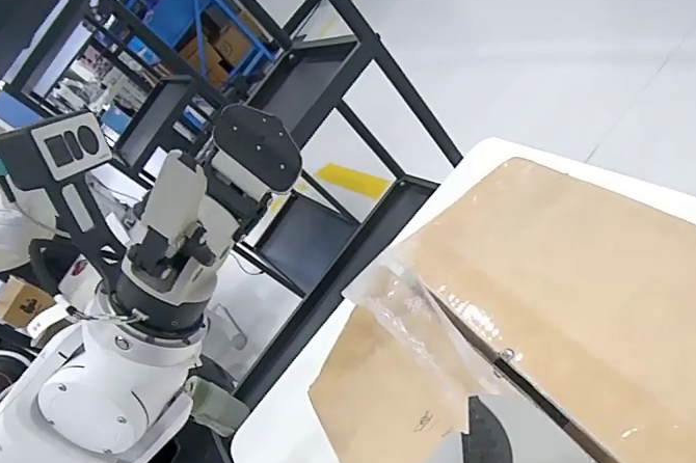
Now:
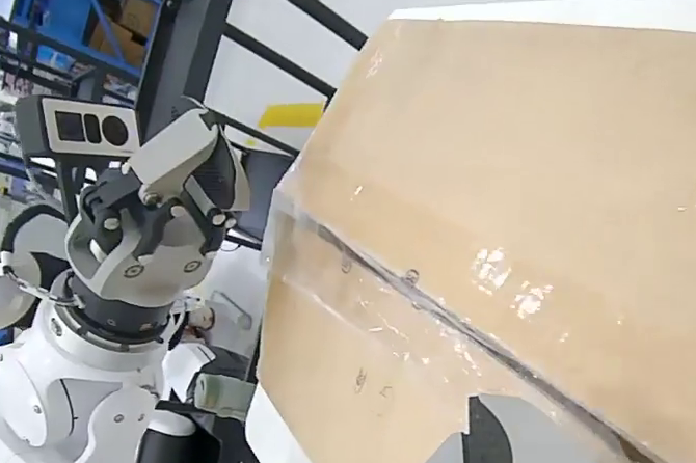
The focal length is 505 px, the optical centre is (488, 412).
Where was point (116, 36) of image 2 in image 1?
[206, 55]
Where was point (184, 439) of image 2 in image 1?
hidden
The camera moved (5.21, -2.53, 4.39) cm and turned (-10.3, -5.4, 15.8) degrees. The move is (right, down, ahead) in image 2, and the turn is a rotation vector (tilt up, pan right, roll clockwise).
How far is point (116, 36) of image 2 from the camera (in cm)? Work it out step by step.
In image 1: (206, 55)
Lens distortion: too large to triangulate
Estimated depth ≈ 318.8 cm
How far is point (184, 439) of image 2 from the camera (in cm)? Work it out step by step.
In image 1: hidden, so can't triangulate
Estimated depth ≈ 137.1 cm
